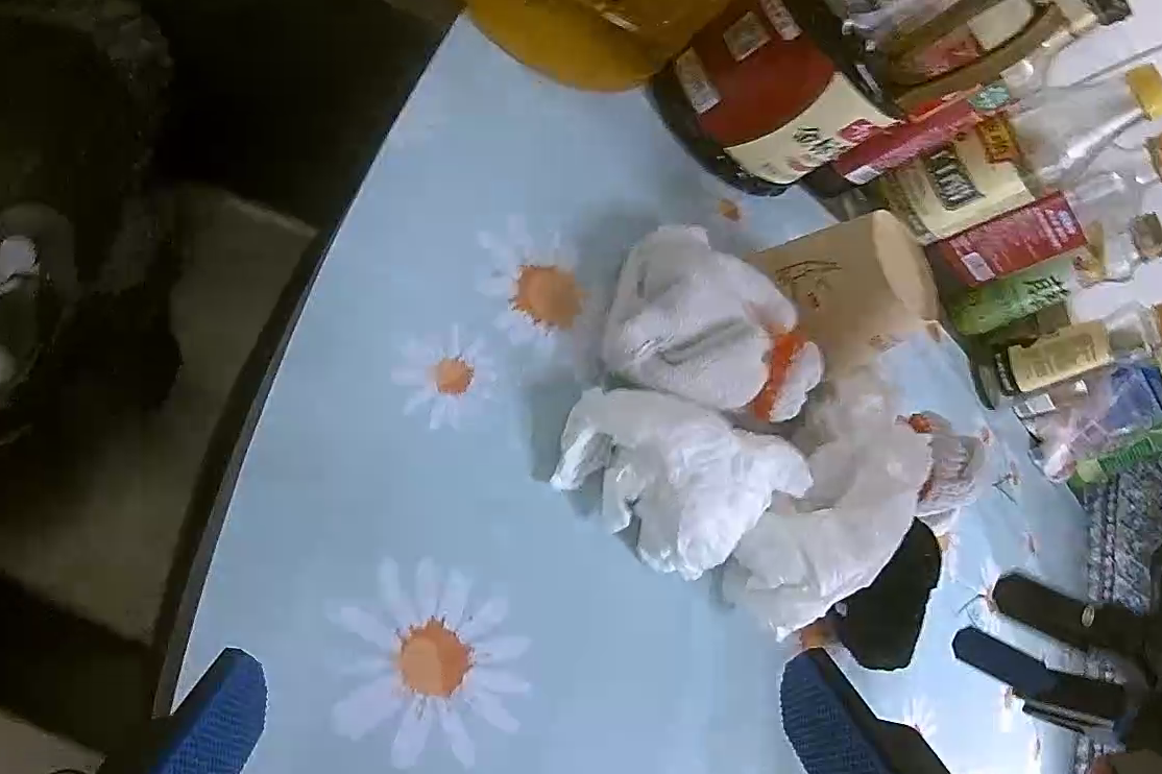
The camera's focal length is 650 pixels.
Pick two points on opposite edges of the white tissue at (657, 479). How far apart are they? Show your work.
Physical size: about 7.0 cm
Opposite edges: (562, 440), (757, 520)
Size in pixels = sqrt((757 - 562)^2 + (520 - 440)^2) = 211 px
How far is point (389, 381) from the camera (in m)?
0.195
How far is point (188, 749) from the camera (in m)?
0.078
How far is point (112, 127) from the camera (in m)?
0.223
